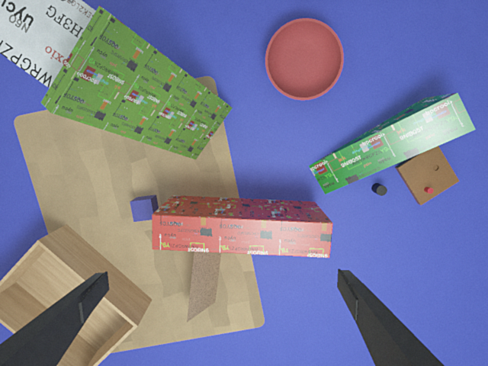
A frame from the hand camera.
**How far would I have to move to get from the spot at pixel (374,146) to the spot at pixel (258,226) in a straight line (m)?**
0.18

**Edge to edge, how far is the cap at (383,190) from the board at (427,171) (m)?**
0.03

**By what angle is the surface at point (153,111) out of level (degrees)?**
64

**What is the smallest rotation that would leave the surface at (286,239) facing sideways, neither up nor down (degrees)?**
90

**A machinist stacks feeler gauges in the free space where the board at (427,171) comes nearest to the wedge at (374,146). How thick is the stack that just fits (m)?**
0.01

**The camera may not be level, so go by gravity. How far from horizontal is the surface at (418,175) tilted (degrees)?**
0

